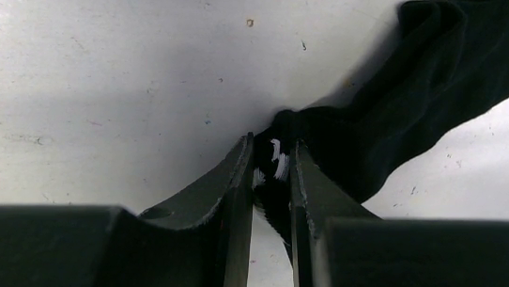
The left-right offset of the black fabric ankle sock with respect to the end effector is 9.9 cm right.
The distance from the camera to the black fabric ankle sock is 18.7 cm.
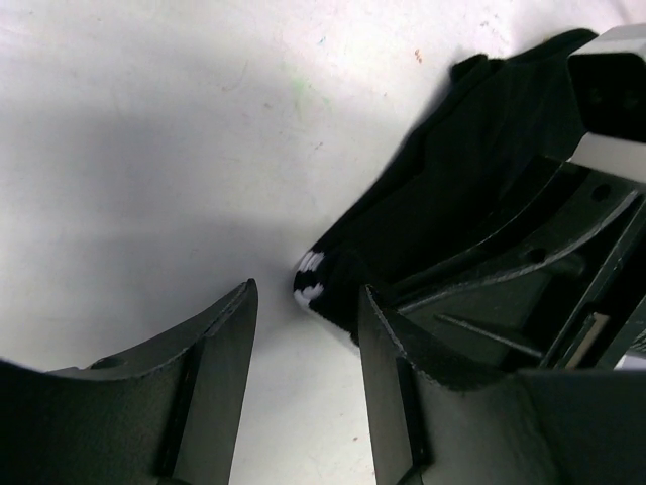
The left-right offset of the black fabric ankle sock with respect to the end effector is 10.3 cm right.
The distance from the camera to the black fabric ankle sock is 20.7 cm.
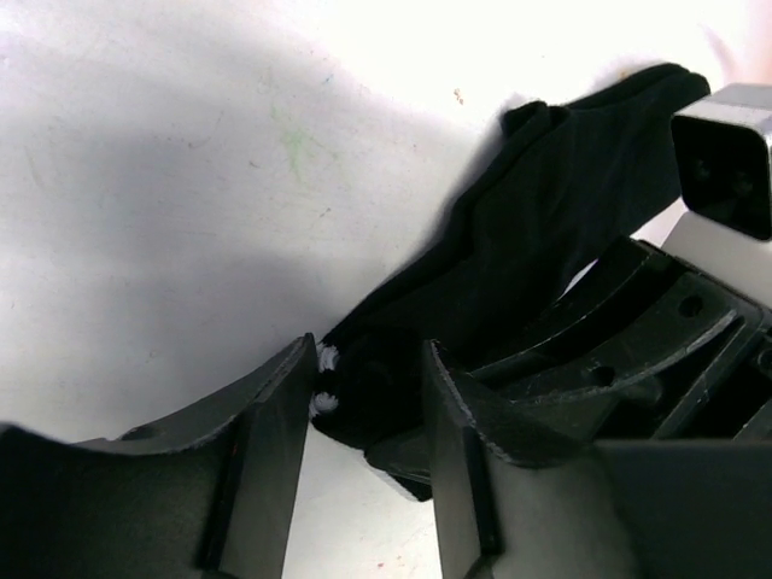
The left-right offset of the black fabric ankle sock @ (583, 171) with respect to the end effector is 9.1 cm right.
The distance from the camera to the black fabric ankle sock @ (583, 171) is 20.3 cm.
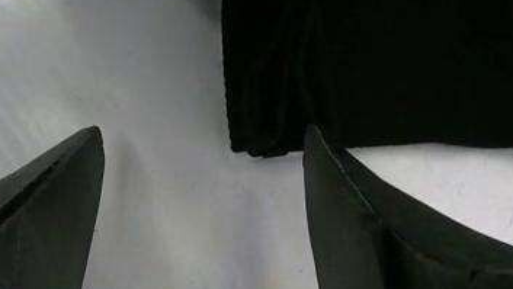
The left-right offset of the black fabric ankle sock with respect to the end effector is 10.3 cm right.
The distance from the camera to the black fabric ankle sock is 22.2 cm.
